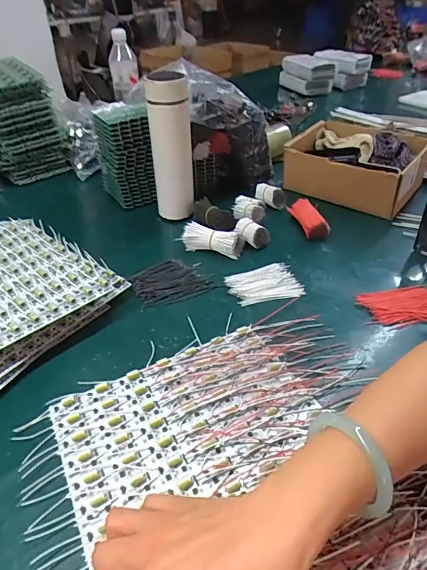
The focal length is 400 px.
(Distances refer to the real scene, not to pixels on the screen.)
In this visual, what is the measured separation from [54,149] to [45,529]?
0.697m

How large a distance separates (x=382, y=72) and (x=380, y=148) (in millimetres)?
948

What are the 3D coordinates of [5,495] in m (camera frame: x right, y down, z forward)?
(-0.177, 0.179, 0.344)

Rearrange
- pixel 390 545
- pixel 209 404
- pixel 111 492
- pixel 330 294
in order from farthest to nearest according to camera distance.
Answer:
pixel 330 294
pixel 209 404
pixel 111 492
pixel 390 545

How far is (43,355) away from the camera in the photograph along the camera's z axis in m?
0.466

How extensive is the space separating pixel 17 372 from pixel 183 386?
0.602 ft

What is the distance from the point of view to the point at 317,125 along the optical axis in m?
0.791

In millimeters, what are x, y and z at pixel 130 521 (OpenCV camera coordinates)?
(-56, 159, 272)

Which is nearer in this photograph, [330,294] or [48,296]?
[48,296]

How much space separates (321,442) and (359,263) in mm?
375

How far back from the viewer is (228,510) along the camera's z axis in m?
0.244

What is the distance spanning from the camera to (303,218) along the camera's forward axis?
2.136ft

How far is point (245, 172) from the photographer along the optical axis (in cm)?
75.0

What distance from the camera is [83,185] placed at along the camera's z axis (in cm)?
85.6

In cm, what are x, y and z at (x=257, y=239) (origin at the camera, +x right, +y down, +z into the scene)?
(6.8, -6.9, 62.3)

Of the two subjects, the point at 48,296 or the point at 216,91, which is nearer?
the point at 48,296

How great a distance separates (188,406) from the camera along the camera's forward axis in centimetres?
40.8

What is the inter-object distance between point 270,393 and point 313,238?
30.9cm

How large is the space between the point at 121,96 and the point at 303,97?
56.0 centimetres

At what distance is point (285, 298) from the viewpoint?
542 mm

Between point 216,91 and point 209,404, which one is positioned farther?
point 216,91

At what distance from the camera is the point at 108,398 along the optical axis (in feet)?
1.371

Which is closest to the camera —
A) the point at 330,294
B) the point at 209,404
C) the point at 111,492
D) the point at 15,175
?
the point at 111,492
